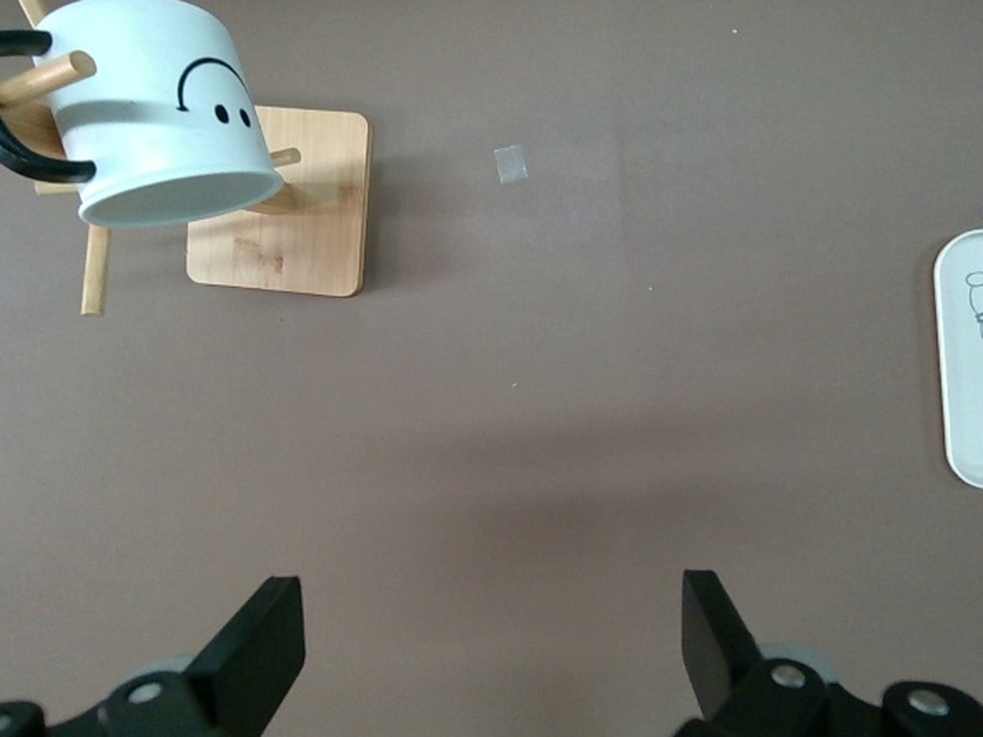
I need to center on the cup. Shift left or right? Left.
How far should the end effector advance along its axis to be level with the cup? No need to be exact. 13 cm.
